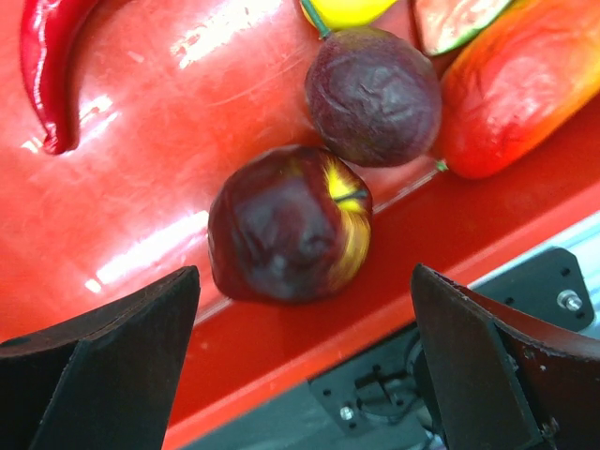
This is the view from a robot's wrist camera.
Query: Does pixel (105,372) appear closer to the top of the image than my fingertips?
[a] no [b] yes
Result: a
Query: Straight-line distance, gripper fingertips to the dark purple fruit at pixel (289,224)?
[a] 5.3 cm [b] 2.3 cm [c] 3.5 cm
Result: b
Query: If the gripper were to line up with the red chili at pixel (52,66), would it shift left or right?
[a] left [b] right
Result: a
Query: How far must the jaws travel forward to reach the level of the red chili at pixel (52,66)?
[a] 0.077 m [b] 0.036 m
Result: a
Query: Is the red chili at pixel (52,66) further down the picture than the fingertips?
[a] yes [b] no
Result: b
